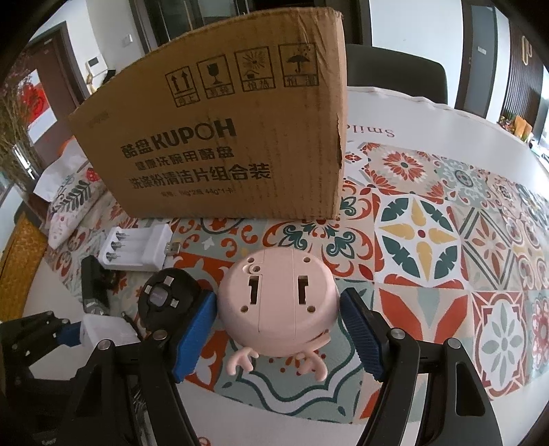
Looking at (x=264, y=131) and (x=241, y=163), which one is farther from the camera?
(x=241, y=163)

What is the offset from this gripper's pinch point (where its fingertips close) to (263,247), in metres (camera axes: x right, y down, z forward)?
(-0.012, -0.027, 0.039)

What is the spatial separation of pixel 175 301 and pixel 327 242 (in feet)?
0.39

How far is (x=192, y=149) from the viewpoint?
0.12 m

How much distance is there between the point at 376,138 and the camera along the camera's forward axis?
0.24 meters

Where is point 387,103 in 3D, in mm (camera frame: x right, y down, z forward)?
(222, -270, 323)

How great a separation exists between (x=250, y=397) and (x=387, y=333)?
0.09m

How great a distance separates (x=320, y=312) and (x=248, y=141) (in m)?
0.10

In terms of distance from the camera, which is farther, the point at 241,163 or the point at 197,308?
the point at 241,163

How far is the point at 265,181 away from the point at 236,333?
9.8 cm

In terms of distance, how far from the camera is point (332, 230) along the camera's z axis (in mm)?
168

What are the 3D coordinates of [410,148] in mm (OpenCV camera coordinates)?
(178, -118, 224)

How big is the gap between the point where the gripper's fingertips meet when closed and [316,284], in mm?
30

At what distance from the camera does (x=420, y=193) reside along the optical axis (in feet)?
0.58

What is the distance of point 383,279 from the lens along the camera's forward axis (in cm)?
13.7

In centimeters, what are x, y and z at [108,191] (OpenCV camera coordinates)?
(-30.1, -7.9, 28.2)

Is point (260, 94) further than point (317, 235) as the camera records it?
No

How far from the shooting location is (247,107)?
3.82 inches

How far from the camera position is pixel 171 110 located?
0.327 ft

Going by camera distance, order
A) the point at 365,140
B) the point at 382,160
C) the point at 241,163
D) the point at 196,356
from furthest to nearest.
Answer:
the point at 365,140, the point at 382,160, the point at 241,163, the point at 196,356

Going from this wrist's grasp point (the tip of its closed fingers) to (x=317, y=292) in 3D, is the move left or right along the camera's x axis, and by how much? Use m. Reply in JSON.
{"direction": "right", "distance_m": 0.019}

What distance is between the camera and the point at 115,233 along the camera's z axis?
0.17 m

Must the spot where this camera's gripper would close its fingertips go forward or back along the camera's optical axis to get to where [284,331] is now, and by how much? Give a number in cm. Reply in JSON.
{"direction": "back", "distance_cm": 3.5}

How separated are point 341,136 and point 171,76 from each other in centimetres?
10.3

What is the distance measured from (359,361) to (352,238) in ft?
0.31

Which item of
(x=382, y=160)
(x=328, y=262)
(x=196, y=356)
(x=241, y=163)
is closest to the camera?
(x=196, y=356)

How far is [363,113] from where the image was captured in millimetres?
296
